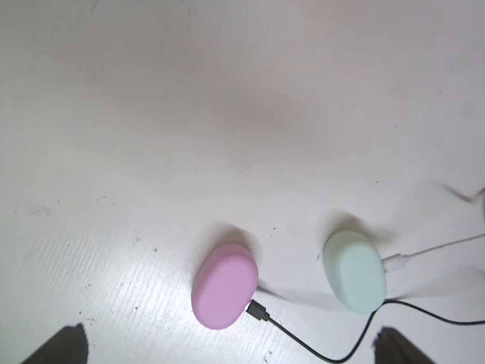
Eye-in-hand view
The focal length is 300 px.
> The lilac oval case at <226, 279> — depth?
22.4 cm
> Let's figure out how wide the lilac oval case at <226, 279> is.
4.4 cm
